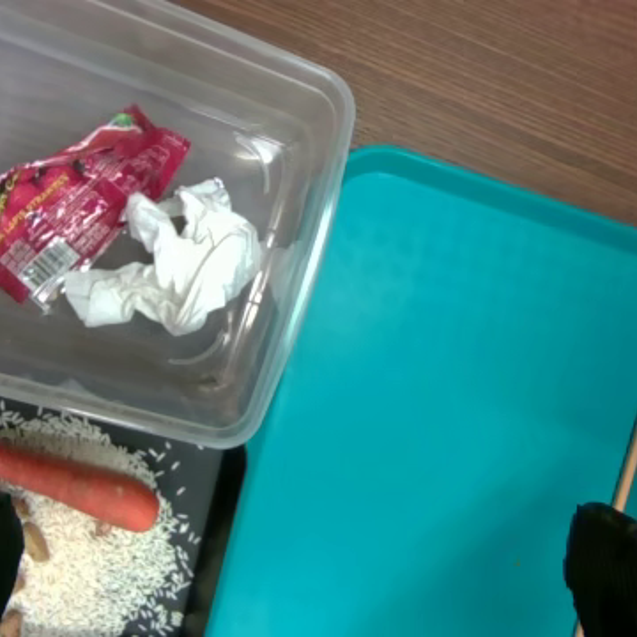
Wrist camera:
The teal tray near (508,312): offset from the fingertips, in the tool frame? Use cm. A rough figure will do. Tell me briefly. Shift 15 centimetres right, 10 centimetres down and 29 centimetres forward.
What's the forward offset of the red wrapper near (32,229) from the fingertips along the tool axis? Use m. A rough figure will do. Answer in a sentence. Counting only the direction the gripper points, the red wrapper near (32,229) is ahead of the jaw tips by 0.24 metres.
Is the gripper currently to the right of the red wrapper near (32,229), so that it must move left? Yes.
